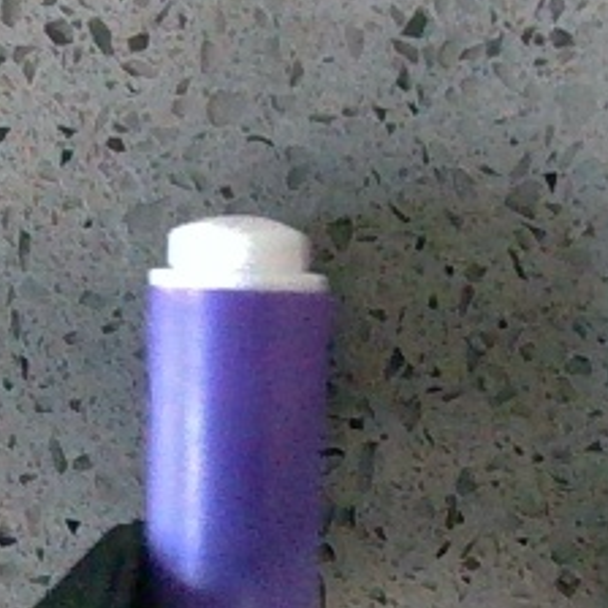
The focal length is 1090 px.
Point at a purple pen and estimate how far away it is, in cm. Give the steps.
Pixel: (242, 310)
Edges: (149, 596), (315, 598)
Apparent size = √((315 - 149)² + (598 - 596)²) = 166 px
Real size ≈ 1.4 cm
Distance = focal length · real size / apparent size = 1090 · 1.4 / 166 = 9.2 cm
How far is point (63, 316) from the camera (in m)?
0.101
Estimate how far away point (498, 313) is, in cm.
10.0
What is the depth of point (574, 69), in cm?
9.9
